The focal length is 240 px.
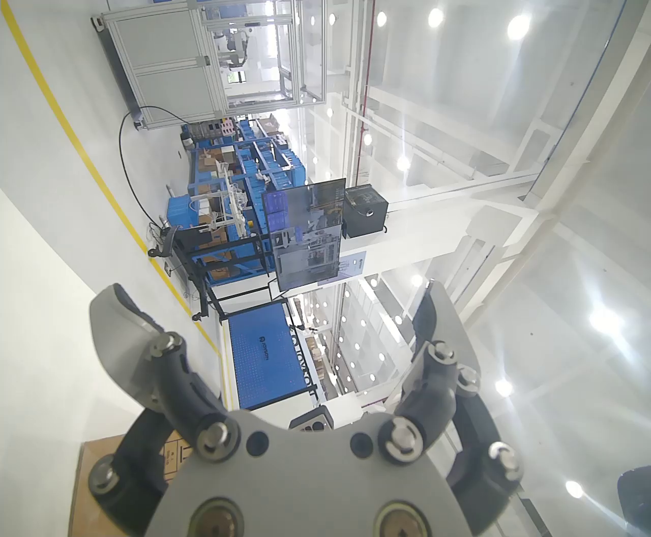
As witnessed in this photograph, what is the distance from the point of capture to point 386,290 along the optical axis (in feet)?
19.977

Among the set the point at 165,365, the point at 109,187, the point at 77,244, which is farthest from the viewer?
the point at 109,187

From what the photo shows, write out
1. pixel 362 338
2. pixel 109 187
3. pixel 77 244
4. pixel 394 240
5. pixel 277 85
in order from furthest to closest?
pixel 362 338 → pixel 394 240 → pixel 277 85 → pixel 109 187 → pixel 77 244

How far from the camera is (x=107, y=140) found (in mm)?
1716

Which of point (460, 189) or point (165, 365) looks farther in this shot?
point (460, 189)

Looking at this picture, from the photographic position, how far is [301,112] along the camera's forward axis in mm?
5823

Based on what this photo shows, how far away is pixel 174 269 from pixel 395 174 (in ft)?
15.776

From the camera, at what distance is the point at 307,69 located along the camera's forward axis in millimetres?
2767

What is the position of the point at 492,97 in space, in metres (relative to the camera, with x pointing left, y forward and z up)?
(-3.023, 3.806, 2.930)

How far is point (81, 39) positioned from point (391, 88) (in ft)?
17.122

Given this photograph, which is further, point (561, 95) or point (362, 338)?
point (362, 338)

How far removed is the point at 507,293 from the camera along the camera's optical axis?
4.894m

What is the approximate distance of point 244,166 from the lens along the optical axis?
170.08 inches

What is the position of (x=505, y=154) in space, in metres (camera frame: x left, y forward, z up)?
(-3.379, 4.035, 2.063)

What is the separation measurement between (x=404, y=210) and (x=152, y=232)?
349.7 centimetres

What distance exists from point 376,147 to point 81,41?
5.145 meters

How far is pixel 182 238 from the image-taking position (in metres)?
2.365

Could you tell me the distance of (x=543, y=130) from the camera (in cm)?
372.1

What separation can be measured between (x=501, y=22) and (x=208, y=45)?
172.78 inches

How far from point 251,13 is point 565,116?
4849 millimetres

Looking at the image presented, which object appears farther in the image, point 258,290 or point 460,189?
point 460,189

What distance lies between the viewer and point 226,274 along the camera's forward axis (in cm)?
336.2

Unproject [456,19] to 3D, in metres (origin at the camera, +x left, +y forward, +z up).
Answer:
(-2.392, 3.621, 4.178)
